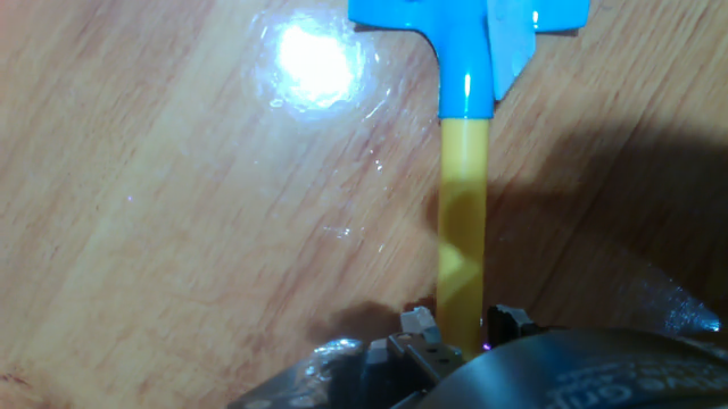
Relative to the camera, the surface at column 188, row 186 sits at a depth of 230 mm.
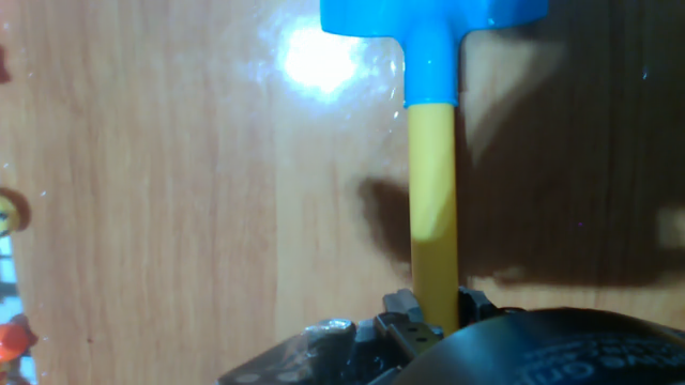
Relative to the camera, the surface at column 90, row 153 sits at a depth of 274 mm.
